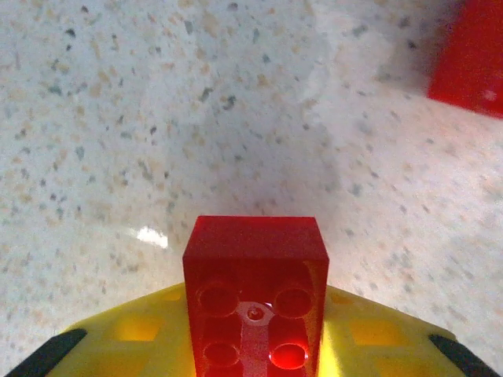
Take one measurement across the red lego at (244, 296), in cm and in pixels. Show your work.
Physical span ≈ 3.1 cm
Opposite edges: (187, 296), (324, 296)
Span in the image = 324 − 187 = 137 px
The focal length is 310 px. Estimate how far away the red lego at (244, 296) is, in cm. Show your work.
Distance = focal length × physical span / span in the image = 310 × 3.1 / 137 = 7.0 cm
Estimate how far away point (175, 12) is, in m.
0.074
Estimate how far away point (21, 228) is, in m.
0.098
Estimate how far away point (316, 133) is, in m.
0.086
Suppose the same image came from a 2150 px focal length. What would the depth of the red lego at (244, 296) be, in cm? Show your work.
Distance = focal length × physical span / span in the image = 2150 × 3.1 / 137 = 48.6 cm
